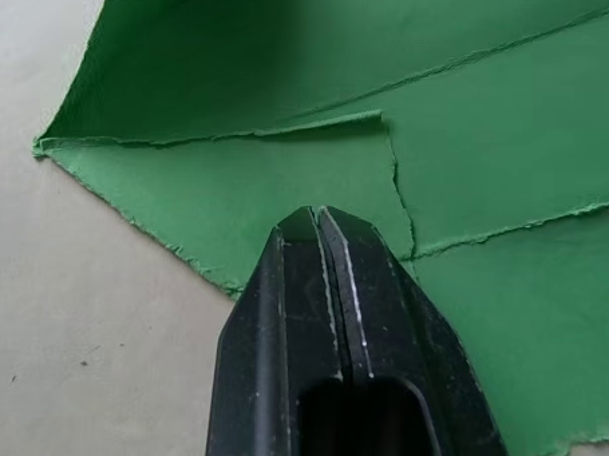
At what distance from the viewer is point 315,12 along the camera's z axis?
0.405ft

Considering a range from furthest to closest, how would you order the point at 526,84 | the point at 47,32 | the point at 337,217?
the point at 47,32 → the point at 526,84 → the point at 337,217

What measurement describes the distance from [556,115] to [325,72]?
1.91 inches

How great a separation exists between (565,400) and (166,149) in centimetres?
8.8

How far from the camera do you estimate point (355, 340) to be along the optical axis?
0.06 meters

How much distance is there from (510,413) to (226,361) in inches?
1.90

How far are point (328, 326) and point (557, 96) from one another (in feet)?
0.24

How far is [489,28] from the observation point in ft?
0.37

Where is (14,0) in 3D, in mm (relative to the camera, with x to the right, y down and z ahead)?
(-79, -62, 134)

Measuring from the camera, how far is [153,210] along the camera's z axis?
10.6 centimetres

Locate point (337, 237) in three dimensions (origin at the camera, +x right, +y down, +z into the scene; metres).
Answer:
(0.005, 0.001, 0.079)

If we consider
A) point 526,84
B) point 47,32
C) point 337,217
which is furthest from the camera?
point 47,32

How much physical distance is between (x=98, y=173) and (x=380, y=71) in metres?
0.07

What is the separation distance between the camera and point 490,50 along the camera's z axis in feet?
0.37

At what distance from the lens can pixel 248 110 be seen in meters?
0.12

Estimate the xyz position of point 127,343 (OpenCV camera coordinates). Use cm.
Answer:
(-3.3, 2.1, 9.8)

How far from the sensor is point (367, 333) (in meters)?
0.06

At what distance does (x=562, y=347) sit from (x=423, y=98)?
5.5cm

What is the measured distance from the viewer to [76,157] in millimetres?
112

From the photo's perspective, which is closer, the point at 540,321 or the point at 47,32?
the point at 540,321

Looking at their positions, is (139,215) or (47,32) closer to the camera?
(139,215)

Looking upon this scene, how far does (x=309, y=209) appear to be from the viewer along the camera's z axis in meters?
0.10
